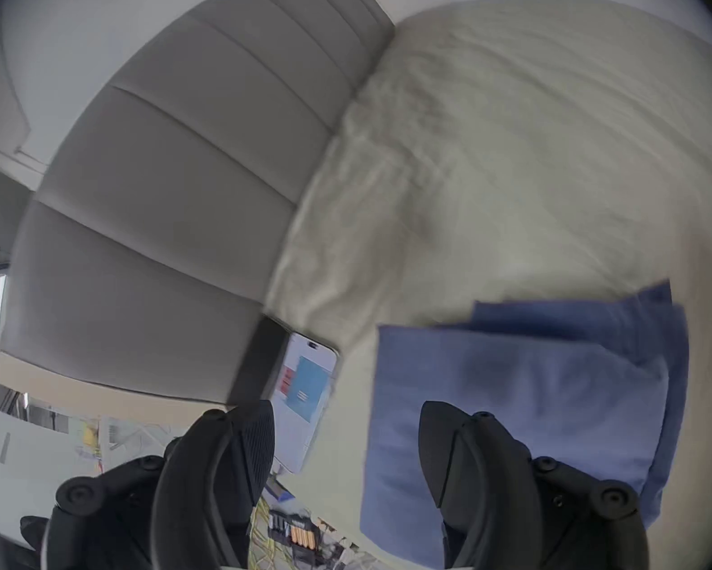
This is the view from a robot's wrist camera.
1. Checking: how far is the spot at pixel (348, 67) from my camera right now?
~406mm
2. Depth to the spot at pixel (131, 219), please.
~198mm
3. What's the depth to the spot at pixel (239, 323)?
~324mm
